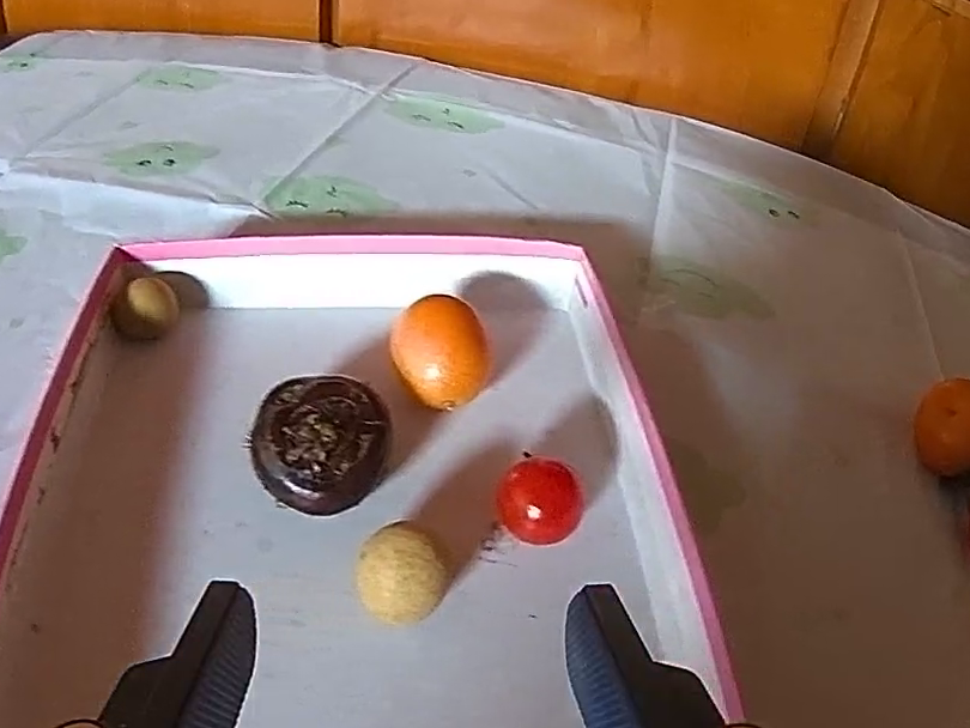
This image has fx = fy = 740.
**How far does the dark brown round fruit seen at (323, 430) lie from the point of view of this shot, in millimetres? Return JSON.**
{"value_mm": 211}

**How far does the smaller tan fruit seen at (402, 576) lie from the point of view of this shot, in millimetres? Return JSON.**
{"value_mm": 183}

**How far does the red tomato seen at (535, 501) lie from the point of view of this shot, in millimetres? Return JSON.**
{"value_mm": 204}

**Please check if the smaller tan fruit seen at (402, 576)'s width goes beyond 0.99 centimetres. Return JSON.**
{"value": true}

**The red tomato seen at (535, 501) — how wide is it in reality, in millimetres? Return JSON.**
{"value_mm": 25}

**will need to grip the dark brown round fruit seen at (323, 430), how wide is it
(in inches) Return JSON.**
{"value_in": 1.6}

